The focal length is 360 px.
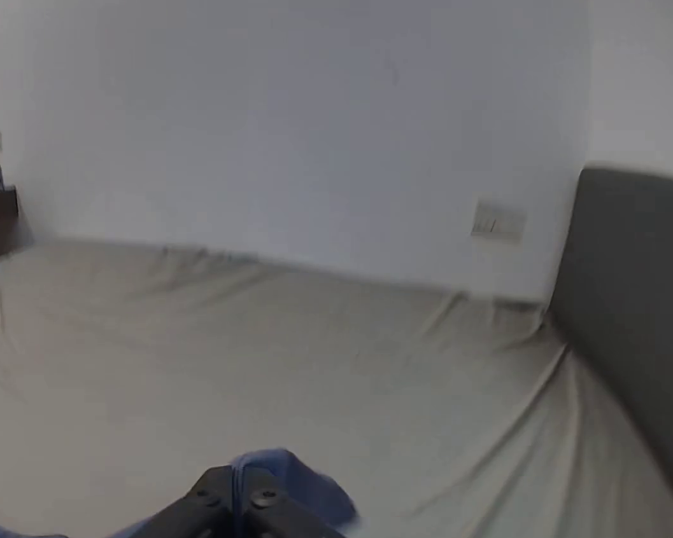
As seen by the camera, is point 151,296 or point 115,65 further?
point 115,65

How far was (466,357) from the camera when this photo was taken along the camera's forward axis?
0.771 meters

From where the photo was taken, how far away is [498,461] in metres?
0.473

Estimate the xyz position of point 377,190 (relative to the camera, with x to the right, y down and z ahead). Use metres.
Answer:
(0.134, -0.245, 1.128)

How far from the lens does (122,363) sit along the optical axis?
548 mm

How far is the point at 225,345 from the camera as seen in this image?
66.9 centimetres

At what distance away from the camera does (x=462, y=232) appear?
3.737ft

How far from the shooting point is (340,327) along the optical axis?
0.822 m

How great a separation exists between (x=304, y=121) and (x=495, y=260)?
29.46 inches

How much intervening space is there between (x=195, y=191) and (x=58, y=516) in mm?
1093

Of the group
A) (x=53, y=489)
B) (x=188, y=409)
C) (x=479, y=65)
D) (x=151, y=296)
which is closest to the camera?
(x=53, y=489)

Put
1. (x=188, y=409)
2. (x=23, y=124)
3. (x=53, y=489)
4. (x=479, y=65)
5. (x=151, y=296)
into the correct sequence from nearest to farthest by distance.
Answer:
(x=53, y=489), (x=188, y=409), (x=151, y=296), (x=479, y=65), (x=23, y=124)

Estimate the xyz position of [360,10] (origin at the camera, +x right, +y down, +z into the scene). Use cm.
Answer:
(12.2, -79.9, 95.9)

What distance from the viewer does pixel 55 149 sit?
1.151 meters

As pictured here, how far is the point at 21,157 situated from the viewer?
3.831 feet

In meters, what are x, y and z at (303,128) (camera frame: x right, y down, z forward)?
(-0.087, -0.443, 1.088)

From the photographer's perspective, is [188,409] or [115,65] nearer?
[188,409]

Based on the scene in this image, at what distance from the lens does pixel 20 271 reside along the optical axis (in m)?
0.870

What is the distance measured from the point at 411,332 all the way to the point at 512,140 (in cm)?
69.8

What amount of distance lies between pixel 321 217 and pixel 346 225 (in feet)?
0.274

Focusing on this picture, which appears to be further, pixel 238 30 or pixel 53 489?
pixel 238 30

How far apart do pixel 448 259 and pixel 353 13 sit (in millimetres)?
829

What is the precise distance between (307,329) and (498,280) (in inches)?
28.67
